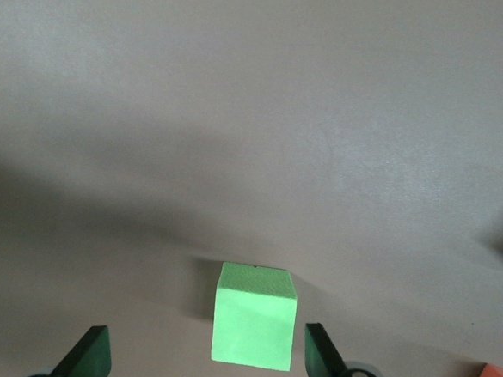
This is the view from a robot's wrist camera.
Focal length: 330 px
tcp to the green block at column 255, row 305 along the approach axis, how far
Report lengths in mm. 77 millimetres.
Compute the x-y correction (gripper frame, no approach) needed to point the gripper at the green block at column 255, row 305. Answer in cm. Go 3.1 centimetres right and 2.1 centimetres down.
